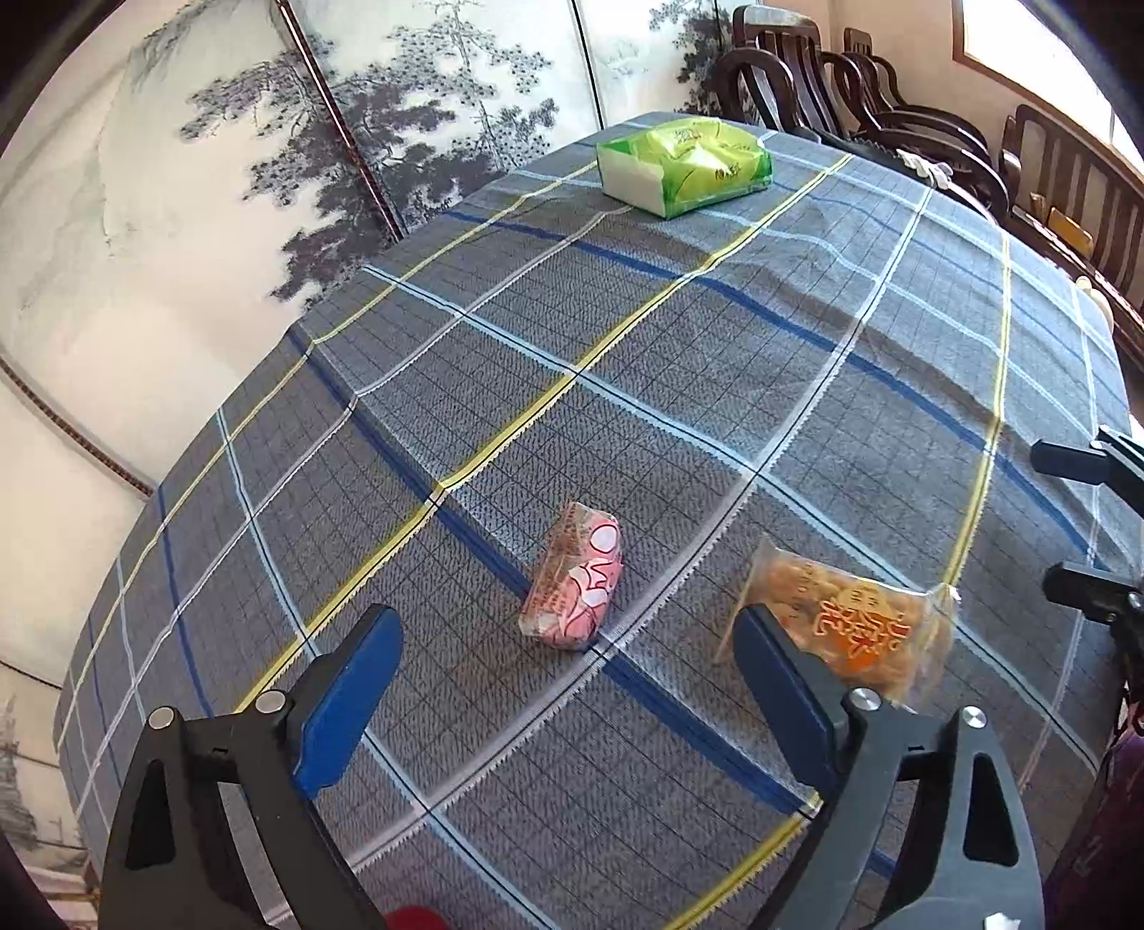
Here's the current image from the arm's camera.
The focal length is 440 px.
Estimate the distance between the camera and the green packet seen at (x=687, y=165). 266 mm
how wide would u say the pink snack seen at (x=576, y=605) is 30 mm
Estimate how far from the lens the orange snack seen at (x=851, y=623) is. 132 mm
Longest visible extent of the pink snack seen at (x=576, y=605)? 52 mm
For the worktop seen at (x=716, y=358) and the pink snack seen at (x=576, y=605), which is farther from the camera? the worktop
